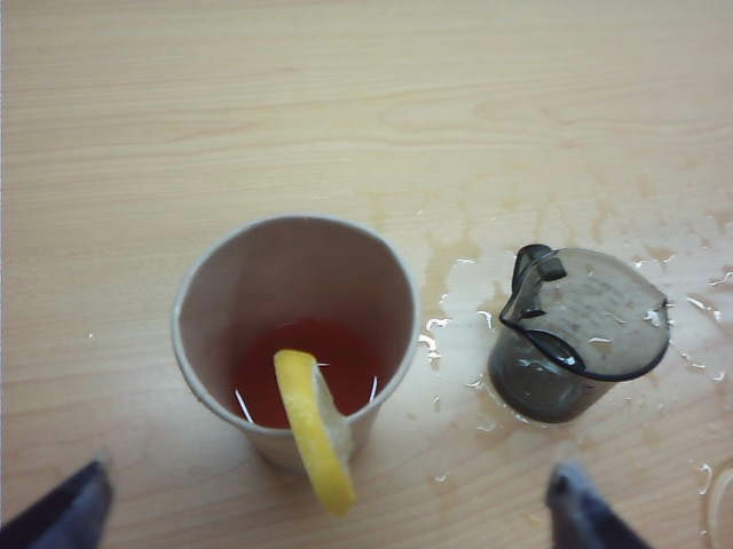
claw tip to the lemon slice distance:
2.5cm
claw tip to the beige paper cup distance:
9.3cm
